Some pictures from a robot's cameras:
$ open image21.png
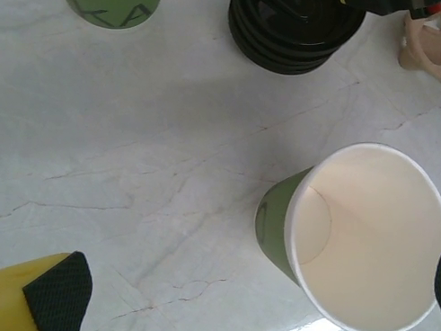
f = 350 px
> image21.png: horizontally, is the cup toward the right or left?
right
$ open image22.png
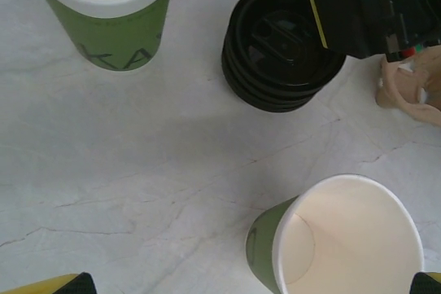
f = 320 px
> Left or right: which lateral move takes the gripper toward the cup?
right
